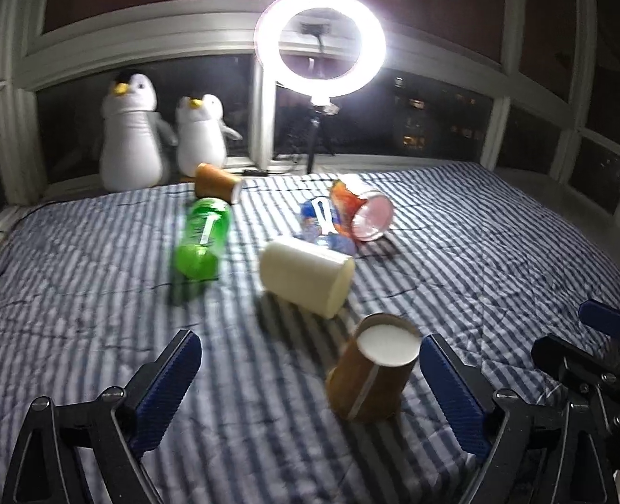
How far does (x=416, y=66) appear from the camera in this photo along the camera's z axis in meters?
0.685

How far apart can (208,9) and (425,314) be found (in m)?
0.743

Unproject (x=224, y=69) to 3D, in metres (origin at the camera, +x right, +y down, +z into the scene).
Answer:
(-0.214, -0.455, 0.606)

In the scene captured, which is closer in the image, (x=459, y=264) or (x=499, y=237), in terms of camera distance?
(x=459, y=264)

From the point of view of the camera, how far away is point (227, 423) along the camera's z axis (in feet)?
0.700

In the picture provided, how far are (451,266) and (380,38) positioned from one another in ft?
1.515

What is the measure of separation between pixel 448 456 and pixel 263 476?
16.4cm

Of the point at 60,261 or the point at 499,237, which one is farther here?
the point at 499,237

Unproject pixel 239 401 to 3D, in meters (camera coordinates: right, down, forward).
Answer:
(-0.064, 0.135, 0.233)

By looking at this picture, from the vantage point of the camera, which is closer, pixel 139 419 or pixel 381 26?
pixel 139 419

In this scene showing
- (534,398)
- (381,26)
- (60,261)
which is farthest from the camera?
(381,26)

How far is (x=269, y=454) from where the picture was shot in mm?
195

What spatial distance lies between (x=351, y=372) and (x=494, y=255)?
1.333 feet

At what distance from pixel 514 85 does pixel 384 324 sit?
1165 mm

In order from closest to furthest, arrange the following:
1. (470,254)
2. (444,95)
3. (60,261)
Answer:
(60,261), (470,254), (444,95)

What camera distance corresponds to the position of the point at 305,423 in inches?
8.76

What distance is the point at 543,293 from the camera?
38.0 centimetres

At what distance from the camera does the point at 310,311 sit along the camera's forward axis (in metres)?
0.336

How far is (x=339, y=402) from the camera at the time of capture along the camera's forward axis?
0.750ft

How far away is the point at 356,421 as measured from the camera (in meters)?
0.227

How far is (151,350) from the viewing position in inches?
10.33

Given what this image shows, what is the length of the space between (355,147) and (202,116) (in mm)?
472

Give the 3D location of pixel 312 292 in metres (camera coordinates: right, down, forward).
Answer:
(0.002, 0.042, 0.301)
